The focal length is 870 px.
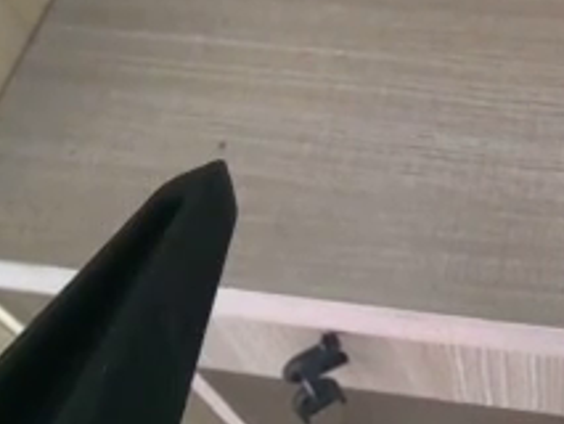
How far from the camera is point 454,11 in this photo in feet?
1.29

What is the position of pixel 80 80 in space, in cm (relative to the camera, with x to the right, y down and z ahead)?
(-8.8, -5.9, 42.2)

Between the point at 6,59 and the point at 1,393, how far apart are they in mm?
363

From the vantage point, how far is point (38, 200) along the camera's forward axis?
392mm

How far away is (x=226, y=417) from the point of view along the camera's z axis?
62.1 centimetres

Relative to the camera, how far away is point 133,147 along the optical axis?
1.294 ft

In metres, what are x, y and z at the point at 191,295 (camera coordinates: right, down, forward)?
(-0.011, 0.011, 0.116)

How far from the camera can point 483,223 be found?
0.33 metres

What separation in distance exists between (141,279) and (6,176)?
0.31 m

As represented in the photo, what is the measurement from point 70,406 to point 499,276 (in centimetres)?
25.2

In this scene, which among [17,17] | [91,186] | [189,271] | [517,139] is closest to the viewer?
[189,271]

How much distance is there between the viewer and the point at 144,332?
3.98 inches

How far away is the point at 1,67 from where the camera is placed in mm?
428

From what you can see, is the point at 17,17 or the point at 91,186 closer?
the point at 91,186

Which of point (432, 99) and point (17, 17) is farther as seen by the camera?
point (17, 17)

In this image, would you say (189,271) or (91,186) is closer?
(189,271)

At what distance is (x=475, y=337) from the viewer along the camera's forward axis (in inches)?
12.87

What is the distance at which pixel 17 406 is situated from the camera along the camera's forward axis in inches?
3.62

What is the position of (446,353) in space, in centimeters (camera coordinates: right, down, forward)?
(7.4, 6.4, 38.4)

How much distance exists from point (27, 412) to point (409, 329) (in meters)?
0.26

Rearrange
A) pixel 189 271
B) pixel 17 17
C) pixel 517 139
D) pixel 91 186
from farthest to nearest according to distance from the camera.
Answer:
pixel 17 17 → pixel 91 186 → pixel 517 139 → pixel 189 271

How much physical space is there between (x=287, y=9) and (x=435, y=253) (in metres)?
0.15

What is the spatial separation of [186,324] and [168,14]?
1.110 feet
